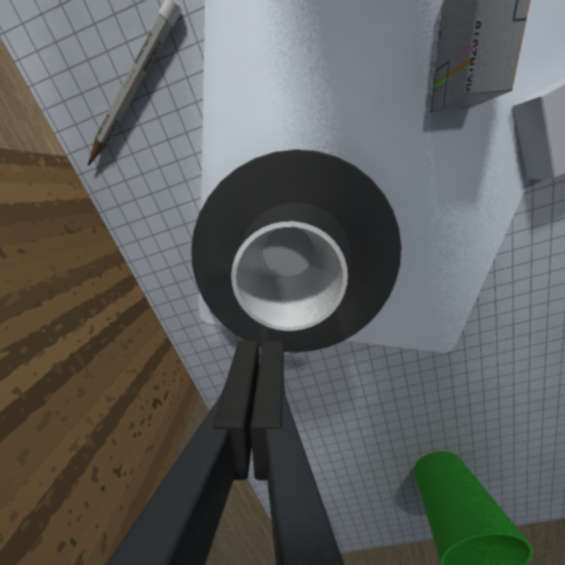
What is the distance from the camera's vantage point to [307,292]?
0.692 ft

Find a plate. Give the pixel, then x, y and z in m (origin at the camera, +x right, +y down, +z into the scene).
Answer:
(313, 202), at (0.027, -0.070, 0.223)

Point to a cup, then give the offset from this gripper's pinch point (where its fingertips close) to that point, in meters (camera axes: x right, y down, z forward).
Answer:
(290,275), offset (0.016, -0.038, 0.141)

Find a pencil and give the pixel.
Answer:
(136,75)

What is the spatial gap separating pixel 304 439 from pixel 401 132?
0.355 metres

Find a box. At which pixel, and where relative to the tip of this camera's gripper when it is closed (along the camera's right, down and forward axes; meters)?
(477, 51), offset (0.126, -0.171, 0.052)

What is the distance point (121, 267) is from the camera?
74.5 centimetres

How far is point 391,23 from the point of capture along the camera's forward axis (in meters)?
0.183

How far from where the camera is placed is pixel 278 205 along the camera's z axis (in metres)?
0.225

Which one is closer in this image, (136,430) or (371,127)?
(371,127)

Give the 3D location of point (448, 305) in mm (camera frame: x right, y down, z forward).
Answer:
(169, 23, 262)

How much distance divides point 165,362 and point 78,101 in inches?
29.81

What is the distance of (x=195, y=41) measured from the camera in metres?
0.189

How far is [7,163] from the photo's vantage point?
1.700 ft

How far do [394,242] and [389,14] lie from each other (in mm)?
161

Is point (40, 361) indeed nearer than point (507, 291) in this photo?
No

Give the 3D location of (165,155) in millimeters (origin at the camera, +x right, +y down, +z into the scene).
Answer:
(-98, -107, 217)

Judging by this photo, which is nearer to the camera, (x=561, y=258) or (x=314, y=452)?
(x=561, y=258)

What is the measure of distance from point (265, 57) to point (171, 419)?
869 millimetres

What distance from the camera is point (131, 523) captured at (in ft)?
1.814

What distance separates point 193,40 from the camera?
189mm
